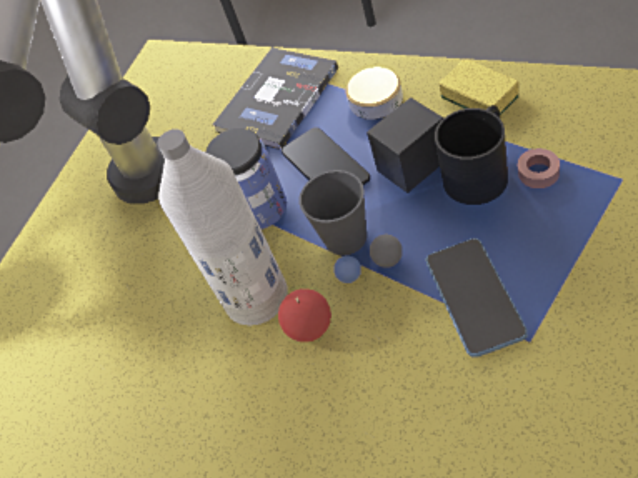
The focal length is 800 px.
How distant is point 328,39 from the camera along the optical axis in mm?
2353

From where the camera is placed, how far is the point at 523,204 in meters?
1.066

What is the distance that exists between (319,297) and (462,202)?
24.7 centimetres

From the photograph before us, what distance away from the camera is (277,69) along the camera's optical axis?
4.318 ft

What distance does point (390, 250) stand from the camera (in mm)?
1026

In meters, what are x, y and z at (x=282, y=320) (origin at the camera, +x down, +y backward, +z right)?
(0.099, -0.990, -0.045)

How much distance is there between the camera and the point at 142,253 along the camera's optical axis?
3.837 feet

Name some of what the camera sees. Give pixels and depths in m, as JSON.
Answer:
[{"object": "ball", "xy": [385, 250], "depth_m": 1.026}, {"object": "box", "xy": [405, 144], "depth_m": 1.062}, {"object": "sponge", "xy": [478, 87], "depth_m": 1.166}]

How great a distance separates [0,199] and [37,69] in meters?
0.552

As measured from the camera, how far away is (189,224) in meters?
0.881

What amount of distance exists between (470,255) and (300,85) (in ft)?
1.405

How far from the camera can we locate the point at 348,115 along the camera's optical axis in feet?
4.061

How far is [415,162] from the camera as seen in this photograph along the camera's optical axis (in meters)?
1.091

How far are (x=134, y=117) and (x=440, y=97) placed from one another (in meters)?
0.458

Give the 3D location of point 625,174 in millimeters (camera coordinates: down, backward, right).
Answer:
(-86, -1058, 405)
